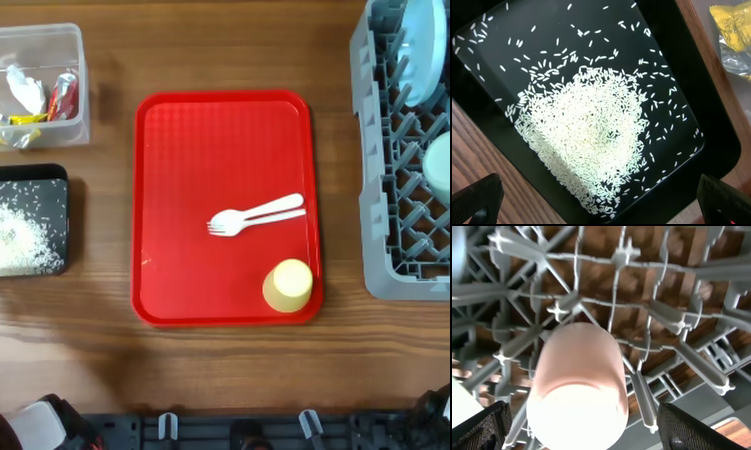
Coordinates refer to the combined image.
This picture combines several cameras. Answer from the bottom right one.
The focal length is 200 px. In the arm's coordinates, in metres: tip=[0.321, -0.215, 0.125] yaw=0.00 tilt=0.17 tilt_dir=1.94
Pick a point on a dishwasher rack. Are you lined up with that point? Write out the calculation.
Dishwasher rack: at (710, 273)
Where the gripper would land: (586, 388)
Error right in the image ~ 0.095 m
Error up in the image ~ 0.066 m
Image right, in the arm's axes = (cos(yaw), sin(yaw)) = (cos(0.00), sin(0.00)) = (1.000, 0.000)
Image up, in the arm's axes = (-sin(yaw), cos(yaw)) = (0.000, 1.000)
Move = error right * image right + error up * image up = 0.095 * (1.000, 0.000) + 0.066 * (0.000, 1.000) = (0.095, 0.066) m
Target = tip + move = (0.321, -0.215) + (0.095, 0.066) = (0.416, -0.149) m
Distance to move = sqrt(0.095**2 + 0.066**2) = 0.116 m
Lined up (within 0.02 m)? 0.116 >= 0.02, so no
